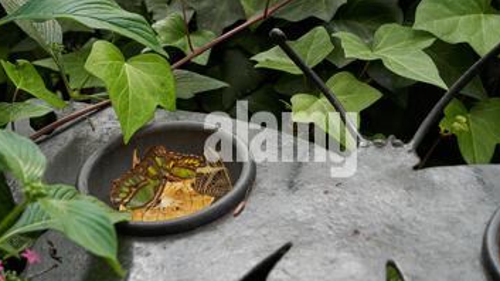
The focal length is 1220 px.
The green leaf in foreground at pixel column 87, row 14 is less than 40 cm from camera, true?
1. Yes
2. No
2.
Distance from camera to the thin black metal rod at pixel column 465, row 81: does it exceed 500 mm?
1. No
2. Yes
2.
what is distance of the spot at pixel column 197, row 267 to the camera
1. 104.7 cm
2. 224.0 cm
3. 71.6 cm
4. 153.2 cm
3.
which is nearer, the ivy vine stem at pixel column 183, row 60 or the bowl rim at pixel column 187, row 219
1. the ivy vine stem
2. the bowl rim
2.
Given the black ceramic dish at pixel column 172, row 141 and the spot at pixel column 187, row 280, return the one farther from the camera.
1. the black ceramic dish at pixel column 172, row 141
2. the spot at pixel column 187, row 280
1.
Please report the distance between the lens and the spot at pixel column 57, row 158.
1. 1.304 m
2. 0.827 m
2.
